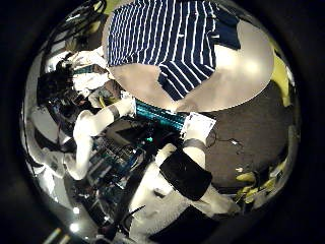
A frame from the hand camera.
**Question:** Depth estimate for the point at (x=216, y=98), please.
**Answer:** 21.9 centimeters.

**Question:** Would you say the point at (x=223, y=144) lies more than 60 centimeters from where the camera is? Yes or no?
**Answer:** Yes.

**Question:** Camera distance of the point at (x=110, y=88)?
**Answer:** 72.0 centimeters.

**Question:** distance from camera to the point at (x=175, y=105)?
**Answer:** 30.6 centimeters.

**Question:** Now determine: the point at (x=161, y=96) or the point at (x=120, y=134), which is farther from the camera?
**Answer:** The point at (x=120, y=134).

